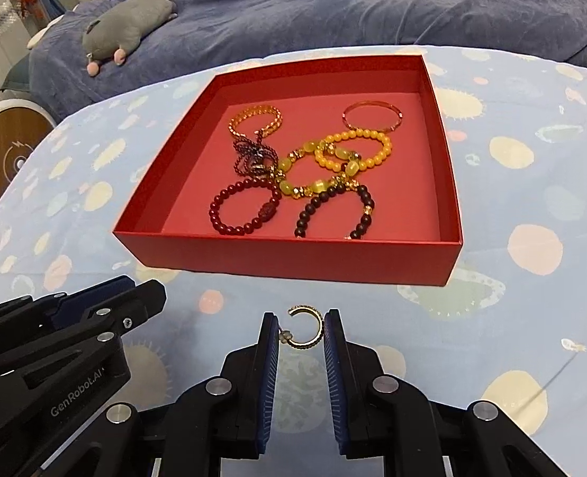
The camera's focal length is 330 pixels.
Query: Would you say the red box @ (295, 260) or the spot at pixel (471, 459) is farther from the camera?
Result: The red box @ (295, 260).
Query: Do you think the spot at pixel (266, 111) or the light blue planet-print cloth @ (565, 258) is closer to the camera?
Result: The light blue planet-print cloth @ (565, 258).
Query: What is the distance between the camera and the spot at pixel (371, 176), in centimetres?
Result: About 26.3 cm.
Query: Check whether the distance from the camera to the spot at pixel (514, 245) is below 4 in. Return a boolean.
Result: False
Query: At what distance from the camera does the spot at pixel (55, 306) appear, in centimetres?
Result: About 13.4 cm.
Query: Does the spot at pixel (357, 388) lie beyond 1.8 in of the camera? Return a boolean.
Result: True
